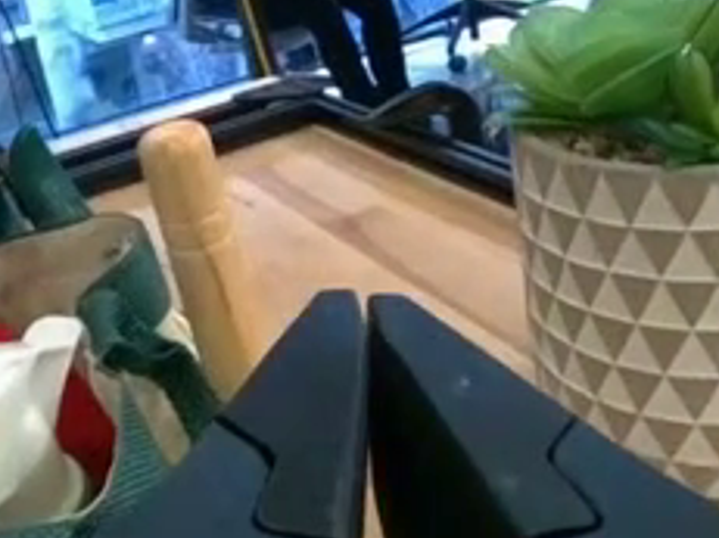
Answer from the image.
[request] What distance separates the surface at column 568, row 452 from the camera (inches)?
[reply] 3 inches
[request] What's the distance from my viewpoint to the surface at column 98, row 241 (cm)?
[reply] 28 centimetres
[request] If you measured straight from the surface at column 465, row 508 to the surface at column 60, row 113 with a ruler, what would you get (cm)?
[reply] 361 centimetres
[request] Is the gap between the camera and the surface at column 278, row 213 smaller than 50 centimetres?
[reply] no
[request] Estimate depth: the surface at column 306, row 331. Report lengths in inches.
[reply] 4 inches
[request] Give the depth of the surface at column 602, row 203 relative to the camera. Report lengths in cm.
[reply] 33 centimetres
